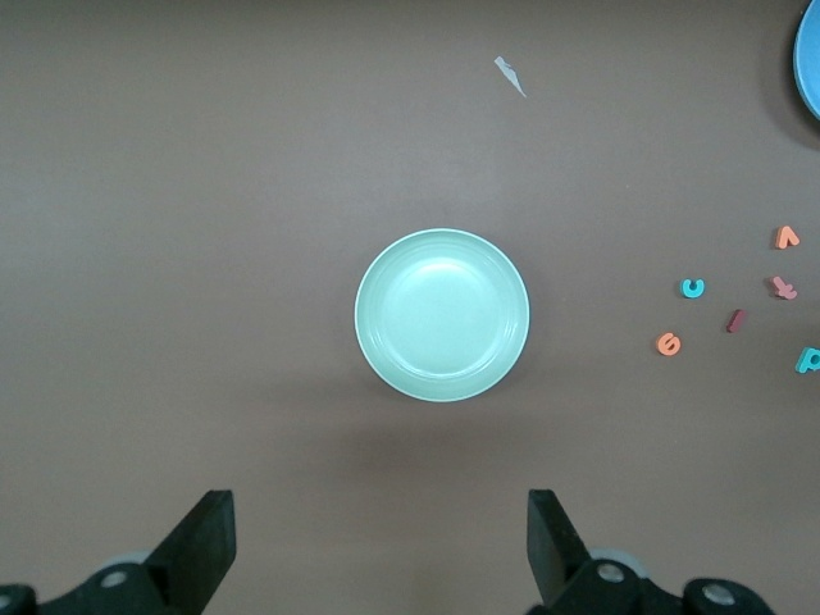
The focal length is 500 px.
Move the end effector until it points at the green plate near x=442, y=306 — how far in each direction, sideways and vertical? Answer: Right: 43 mm / up: 33 mm.
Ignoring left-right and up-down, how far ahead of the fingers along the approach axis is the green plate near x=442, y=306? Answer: Around 417 mm.
